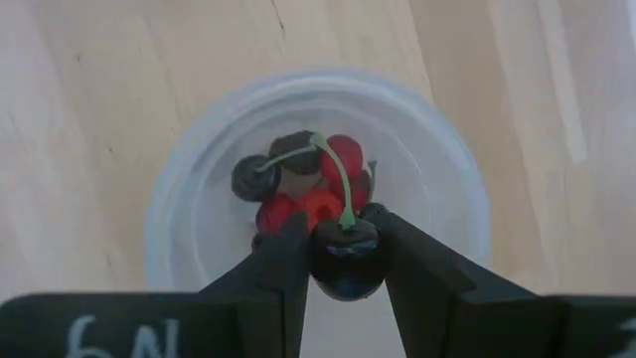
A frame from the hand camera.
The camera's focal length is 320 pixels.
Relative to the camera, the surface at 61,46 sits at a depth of 0.161 metres.
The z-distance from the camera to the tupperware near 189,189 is 0.175 metres.
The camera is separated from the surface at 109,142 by 0.169 metres.
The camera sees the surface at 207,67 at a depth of 0.173 metres.
